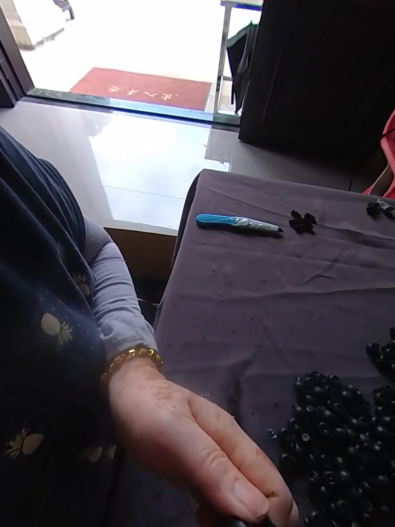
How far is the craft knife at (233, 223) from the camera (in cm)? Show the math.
Opposite edges: (195, 219), (278, 226)
Physical size across the view ≈ 16.4 cm
Apparent size = √((278 − 195)² + (226 − 219)²) = 83 px
Focal length ≈ 240 px
Depth = focal length × physical size / apparent size = 240 × 16.4 / 83 = 47.4 cm
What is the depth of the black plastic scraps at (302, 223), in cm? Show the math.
Opposite edges: (288, 222), (316, 222)
Physical size across the view ≈ 5.5 cm
Apparent size = 316 − 288 = 28 px
Depth = focal length × physical size / apparent size = 240 × 5.5 / 28 = 47.1 cm
